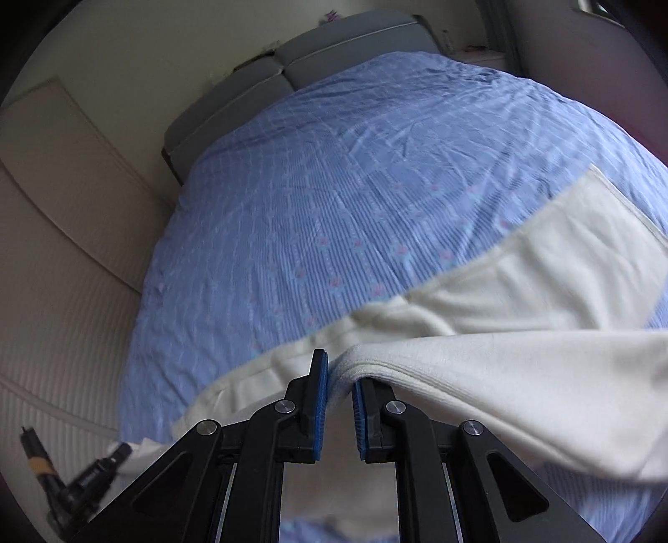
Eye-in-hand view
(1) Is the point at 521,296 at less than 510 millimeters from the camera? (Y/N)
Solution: Y
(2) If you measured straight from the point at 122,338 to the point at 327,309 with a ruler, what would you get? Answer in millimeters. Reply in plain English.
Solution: Straight-line distance, the point at 122,338 to the point at 327,309: 1430 millimeters.
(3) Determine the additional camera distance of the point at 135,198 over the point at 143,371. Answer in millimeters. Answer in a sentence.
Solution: The extra depth of the point at 135,198 over the point at 143,371 is 913 millimeters.
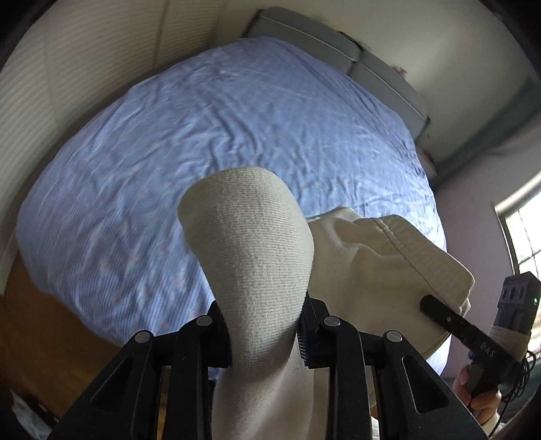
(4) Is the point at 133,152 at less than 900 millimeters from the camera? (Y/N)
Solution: Y
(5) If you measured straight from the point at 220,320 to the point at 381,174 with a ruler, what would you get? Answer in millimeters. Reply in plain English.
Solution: Straight-line distance, the point at 220,320 to the point at 381,174: 939 millimeters.
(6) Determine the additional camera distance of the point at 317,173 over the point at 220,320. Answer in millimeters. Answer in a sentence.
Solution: The extra depth of the point at 317,173 over the point at 220,320 is 524 millimeters.
